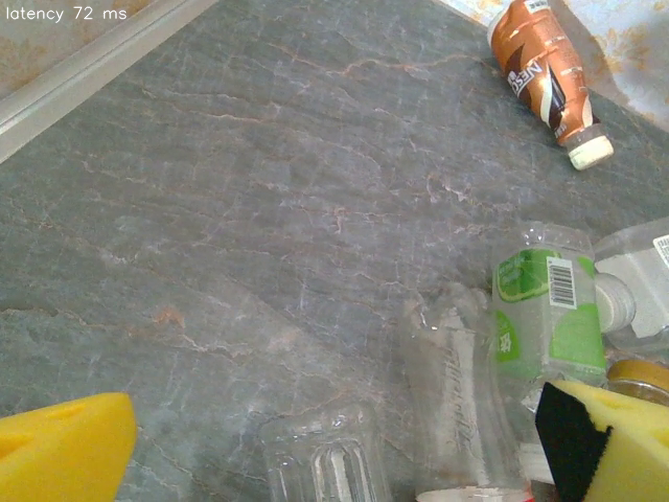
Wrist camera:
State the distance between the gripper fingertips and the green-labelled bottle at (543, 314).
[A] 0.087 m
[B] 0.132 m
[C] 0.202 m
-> [C]
